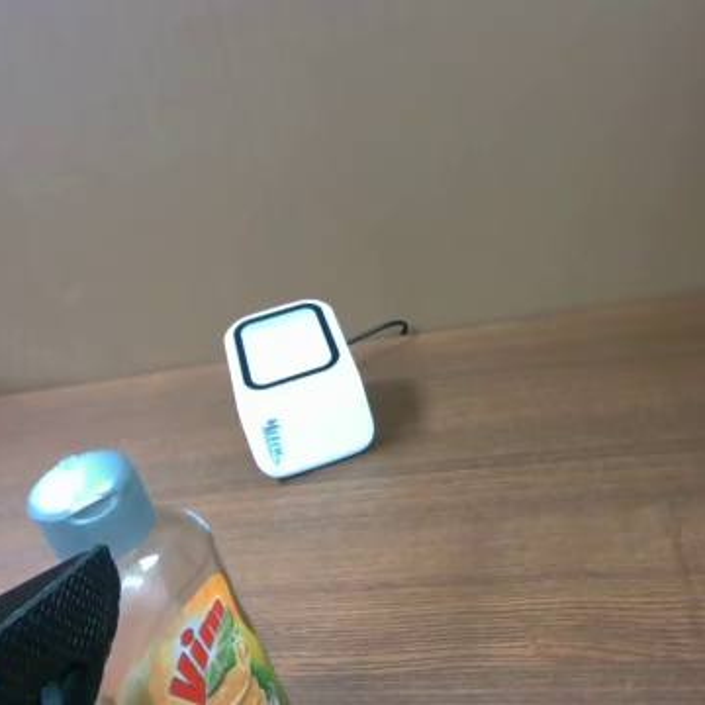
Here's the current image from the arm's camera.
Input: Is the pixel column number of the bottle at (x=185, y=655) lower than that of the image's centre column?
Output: yes
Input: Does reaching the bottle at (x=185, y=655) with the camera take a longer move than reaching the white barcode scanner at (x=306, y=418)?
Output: no
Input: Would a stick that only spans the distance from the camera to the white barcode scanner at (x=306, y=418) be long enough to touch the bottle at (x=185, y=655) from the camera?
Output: yes
